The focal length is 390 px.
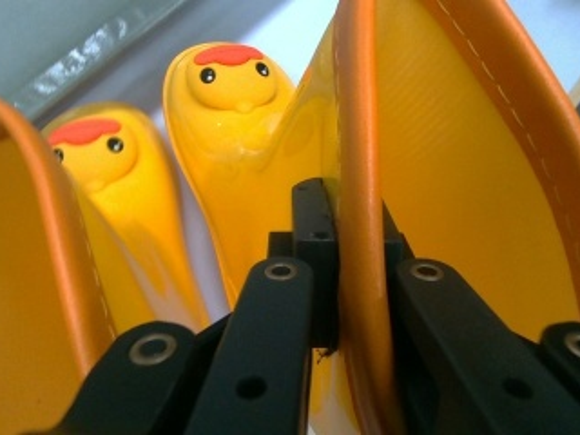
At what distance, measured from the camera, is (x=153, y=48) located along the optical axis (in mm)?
277

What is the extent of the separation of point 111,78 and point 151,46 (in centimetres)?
3.6

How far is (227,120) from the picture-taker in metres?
0.223

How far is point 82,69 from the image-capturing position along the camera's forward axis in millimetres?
265

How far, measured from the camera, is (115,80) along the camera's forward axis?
269 mm

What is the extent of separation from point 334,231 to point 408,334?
2.8cm

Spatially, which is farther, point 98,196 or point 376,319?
point 98,196

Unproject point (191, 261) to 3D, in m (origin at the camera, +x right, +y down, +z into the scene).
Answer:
(-0.064, 0.029, 0.258)

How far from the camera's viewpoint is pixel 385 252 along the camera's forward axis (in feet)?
0.277

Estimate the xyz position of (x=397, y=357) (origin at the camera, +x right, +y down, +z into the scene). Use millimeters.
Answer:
(21, 28, 77)

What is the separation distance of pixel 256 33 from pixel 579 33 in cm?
30.3

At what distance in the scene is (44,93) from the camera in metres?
0.258

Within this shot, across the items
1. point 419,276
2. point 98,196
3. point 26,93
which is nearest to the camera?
point 419,276

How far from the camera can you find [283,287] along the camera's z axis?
7.3cm

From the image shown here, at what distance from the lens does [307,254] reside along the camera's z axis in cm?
8.7

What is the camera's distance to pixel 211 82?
22.4cm

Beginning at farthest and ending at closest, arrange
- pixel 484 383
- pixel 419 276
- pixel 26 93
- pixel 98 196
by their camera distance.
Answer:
1. pixel 26 93
2. pixel 98 196
3. pixel 419 276
4. pixel 484 383

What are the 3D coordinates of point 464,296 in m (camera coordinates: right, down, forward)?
(0.031, 0.014, 0.068)

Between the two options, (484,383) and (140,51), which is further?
(140,51)

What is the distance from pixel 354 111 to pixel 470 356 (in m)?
0.053

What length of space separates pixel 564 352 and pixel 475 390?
19mm

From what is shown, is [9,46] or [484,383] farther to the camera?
[9,46]

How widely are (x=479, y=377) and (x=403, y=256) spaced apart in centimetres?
3.7
